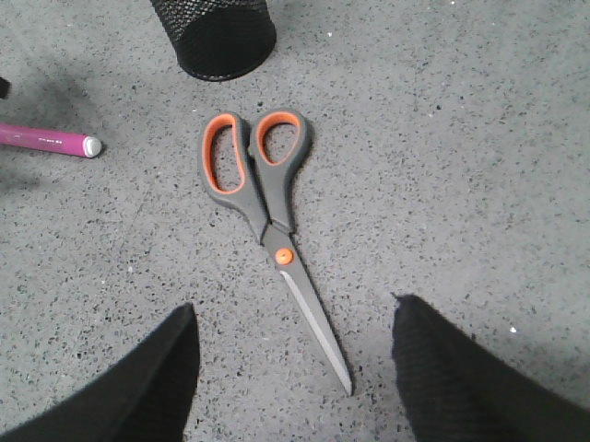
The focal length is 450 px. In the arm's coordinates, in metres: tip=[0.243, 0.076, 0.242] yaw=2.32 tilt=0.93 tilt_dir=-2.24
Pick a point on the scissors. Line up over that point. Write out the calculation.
Scissors: at (261, 195)
Spot straight below the gripper: (352, 408)
Offset right in the picture ≈ -0.046 m
Offset up in the picture ≈ 0.126 m
Picture right, in the arm's axes = (cos(yaw), sin(yaw)) = (cos(2.32), sin(2.32)) = (-0.681, 0.732)
Picture up, in the arm's axes = (-sin(yaw), cos(yaw)) = (-0.732, -0.681)
Move = offset right × picture right + offset up × picture up = -0.046 × (-0.681, 0.732) + 0.126 × (-0.732, -0.681) = (-0.061, -0.119) m
Target = tip + move = (0.243, 0.076) + (-0.061, -0.119) = (0.182, -0.043) m
Length of the move = √((-0.061)² + (-0.119)²) = 0.134 m
Lined up already (within 0.02 m)? 0.134 ≥ 0.02, so no
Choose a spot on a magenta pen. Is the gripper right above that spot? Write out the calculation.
Magenta pen: at (78, 145)
Spot straight below the gripper: (352, 408)
Offset right in the picture ≈ -0.178 m
Offset up in the picture ≈ 0.183 m
Picture right, in the arm's axes = (cos(yaw), sin(yaw)) = (cos(2.32), sin(2.32)) = (-0.681, 0.732)
Picture up, in the arm's axes = (-sin(yaw), cos(yaw)) = (-0.732, -0.681)
Move = offset right × picture right + offset up × picture up = -0.178 × (-0.681, 0.732) + 0.183 × (-0.732, -0.681) = (-0.013, -0.255) m
Target = tip + move = (0.243, 0.076) + (-0.013, -0.255) = (0.230, -0.179) m
Length of the move = √((-0.013)² + (-0.255)²) = 0.255 m
Lined up (within 0.02 m)? 0.255 ≥ 0.02, so no
